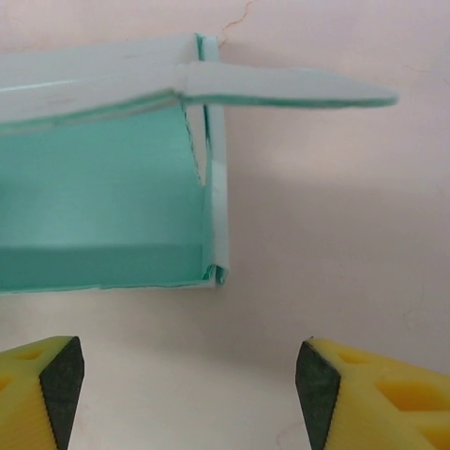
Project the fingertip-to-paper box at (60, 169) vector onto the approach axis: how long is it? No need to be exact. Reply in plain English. The paper box is 11 centimeters ahead.
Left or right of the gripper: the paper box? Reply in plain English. Left, as far as I can tell.
